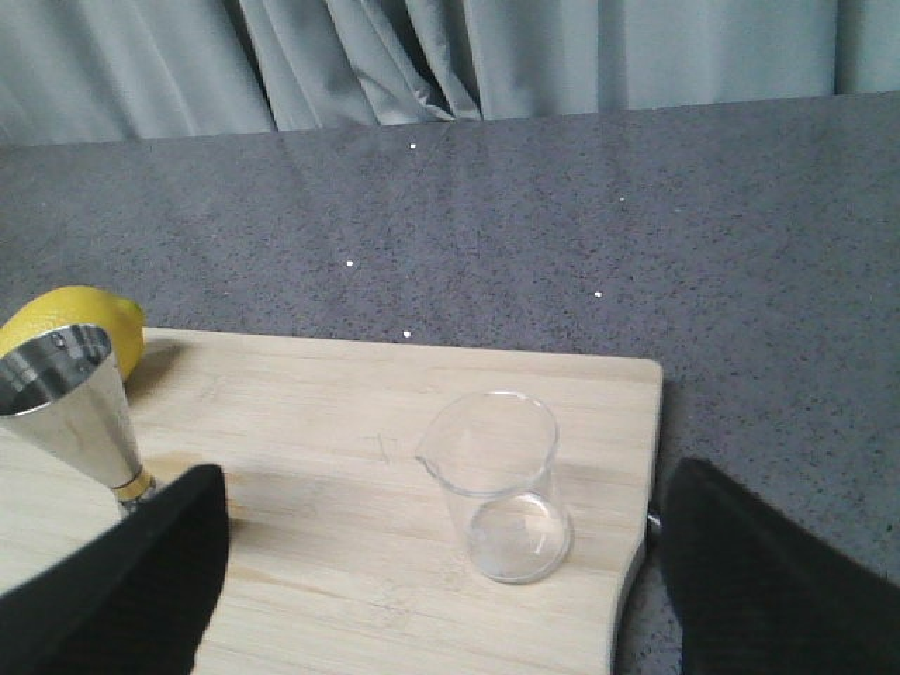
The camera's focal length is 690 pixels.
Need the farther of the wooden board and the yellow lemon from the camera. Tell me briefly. That's the yellow lemon.
